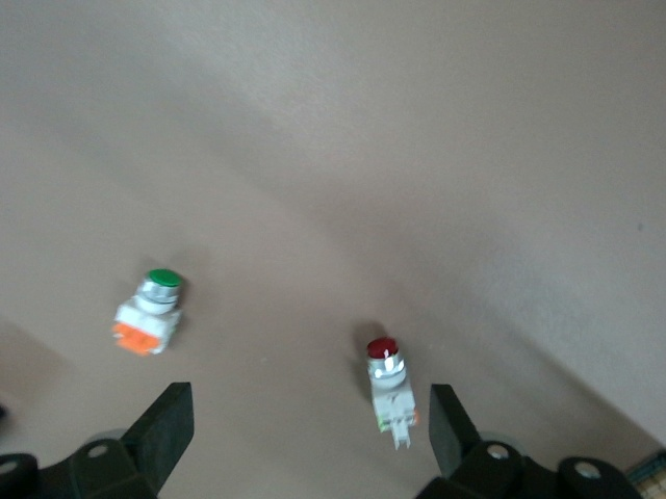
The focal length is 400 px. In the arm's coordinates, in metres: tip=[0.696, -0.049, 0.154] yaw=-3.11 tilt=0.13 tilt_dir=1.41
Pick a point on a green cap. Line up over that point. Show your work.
Green cap: at (164, 278)
Spot straight below the gripper: (328, 288)
Error right in the image ~ -0.126 m
Error up in the image ~ 0.014 m
Image right, in the arm's axes = (cos(yaw), sin(yaw)) = (cos(-3.11), sin(-3.11)) = (-1.000, -0.032)
Image up, in the arm's axes = (-sin(yaw), cos(yaw)) = (0.032, -1.000)
Move = error right * image right + error up * image up = -0.126 * (-1.000, -0.032) + 0.014 * (0.032, -1.000) = (0.126, -0.010) m
Target = tip + move = (0.696, -0.049) + (0.126, -0.010) = (0.822, -0.059) m
Length of the move = sqrt(0.126**2 + (-0.010)**2) = 0.126 m
Lined up before moving (within 0.02 m)? 0.126 >= 0.02, so no
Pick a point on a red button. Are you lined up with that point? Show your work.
Red button: at (388, 387)
Spot straight below the gripper: (328, 288)
Error right in the image ~ 0.046 m
Error up in the image ~ -0.071 m
Image right, in the arm's axes = (cos(yaw), sin(yaw)) = (cos(-3.11), sin(-3.11)) = (-1.000, -0.032)
Image up, in the arm's axes = (-sin(yaw), cos(yaw)) = (0.032, -1.000)
Move = error right * image right + error up * image up = 0.046 * (-1.000, -0.032) + (-0.071) * (0.032, -1.000) = (-0.048, 0.070) m
Target = tip + move = (0.696, -0.049) + (-0.048, 0.070) = (0.648, 0.021) m
Length of the move = sqrt((-0.048)**2 + 0.070**2) = 0.085 m
Lined up (within 0.02 m)? 0.085 >= 0.02, so no
